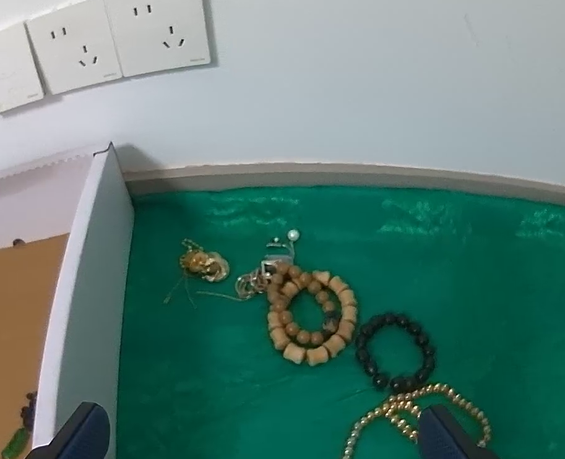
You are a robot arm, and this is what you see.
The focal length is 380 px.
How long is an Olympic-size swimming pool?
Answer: An Olympic-size swimming pool is 50 metres long.
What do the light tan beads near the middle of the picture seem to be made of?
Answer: They seem to be made of wood.
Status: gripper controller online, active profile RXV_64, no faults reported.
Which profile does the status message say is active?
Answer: The active profile is RXV_64.
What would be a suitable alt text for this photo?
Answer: Beaded bracelets and other jewellery laid out on a shiny surface beside a pale wall.
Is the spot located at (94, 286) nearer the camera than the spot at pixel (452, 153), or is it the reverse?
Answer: The spot located at (94, 286)
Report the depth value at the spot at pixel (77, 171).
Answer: Approx. 35.3 cm
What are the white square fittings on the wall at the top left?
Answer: Electrical wall sockets
